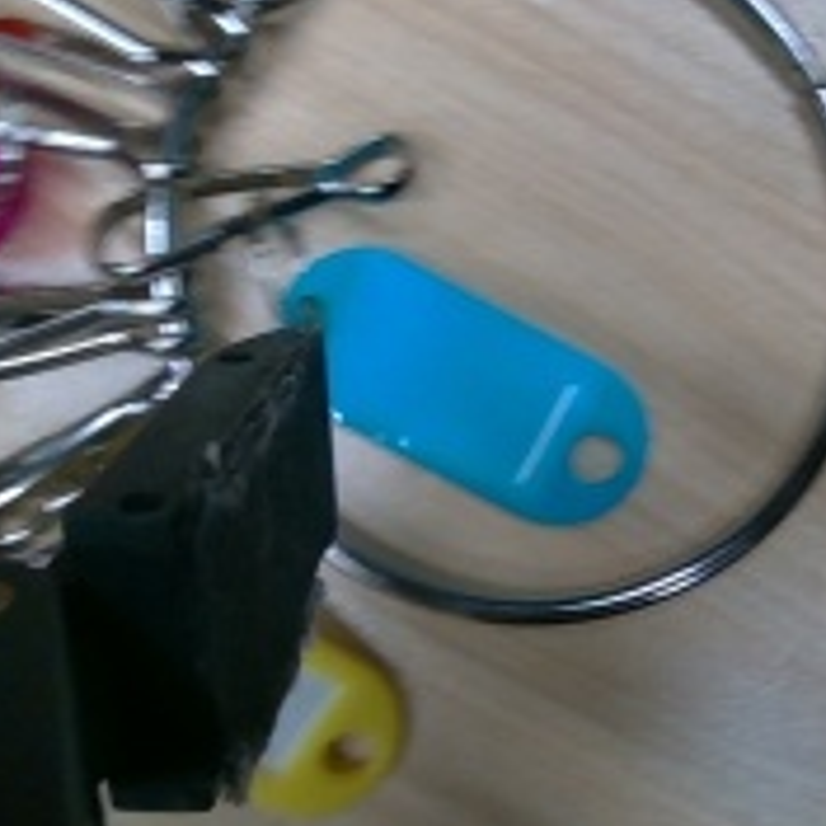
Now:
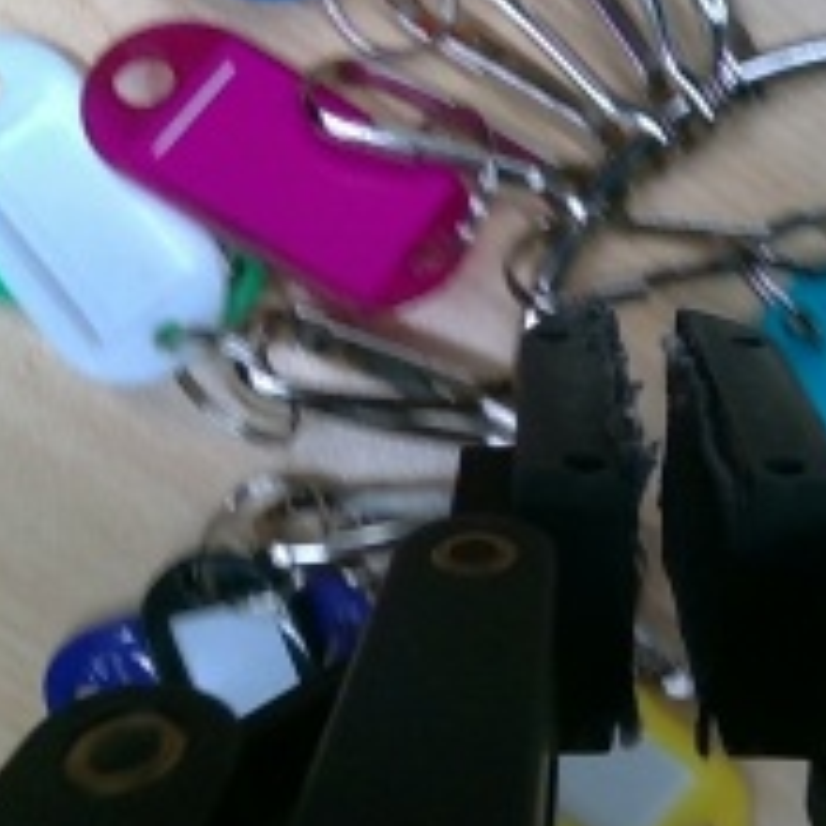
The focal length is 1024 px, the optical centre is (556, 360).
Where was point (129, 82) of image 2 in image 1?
out of view
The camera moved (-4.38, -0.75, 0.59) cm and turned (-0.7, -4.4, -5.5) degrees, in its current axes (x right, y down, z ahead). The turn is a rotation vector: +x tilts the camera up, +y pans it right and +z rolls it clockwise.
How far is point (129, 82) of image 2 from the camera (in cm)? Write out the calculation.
In image 1: out of view, so can't triangulate
Depth by eye ≈ 12.2 cm
